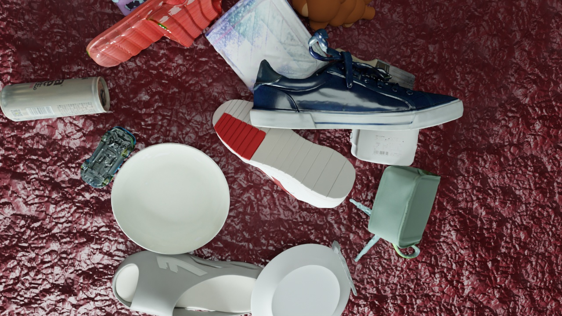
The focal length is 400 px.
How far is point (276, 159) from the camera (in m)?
0.589
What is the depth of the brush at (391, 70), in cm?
65.9
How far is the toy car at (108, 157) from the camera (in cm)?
62.5
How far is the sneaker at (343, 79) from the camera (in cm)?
55.1
